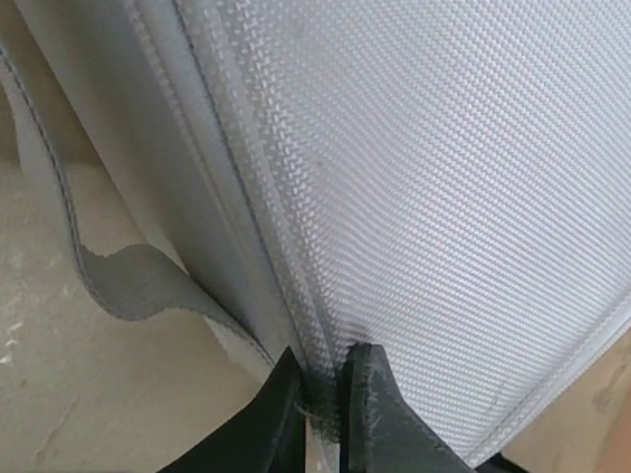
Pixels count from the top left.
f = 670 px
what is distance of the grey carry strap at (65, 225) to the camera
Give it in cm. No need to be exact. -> approx. 18 centimeters
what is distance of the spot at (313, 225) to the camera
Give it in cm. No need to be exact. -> approx. 13 centimeters
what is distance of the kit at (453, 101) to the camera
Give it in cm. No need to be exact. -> approx. 14 centimeters
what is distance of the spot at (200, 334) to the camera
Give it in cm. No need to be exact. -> approx. 23 centimeters
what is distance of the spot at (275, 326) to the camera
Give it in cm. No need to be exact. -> approx. 14 centimeters
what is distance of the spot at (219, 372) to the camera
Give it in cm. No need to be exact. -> approx. 24 centimeters
